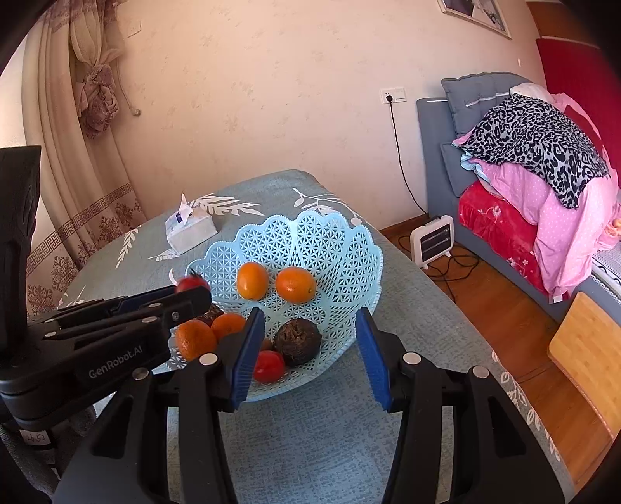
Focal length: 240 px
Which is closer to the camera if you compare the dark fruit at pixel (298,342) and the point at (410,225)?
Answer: The dark fruit at pixel (298,342)
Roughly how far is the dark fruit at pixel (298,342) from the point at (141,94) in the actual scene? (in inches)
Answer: 53.8 in
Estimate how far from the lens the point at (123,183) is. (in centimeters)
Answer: 92.3 cm
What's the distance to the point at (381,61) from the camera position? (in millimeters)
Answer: 982 mm
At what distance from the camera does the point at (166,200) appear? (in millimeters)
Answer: 1097 mm
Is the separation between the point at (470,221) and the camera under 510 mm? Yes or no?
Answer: No
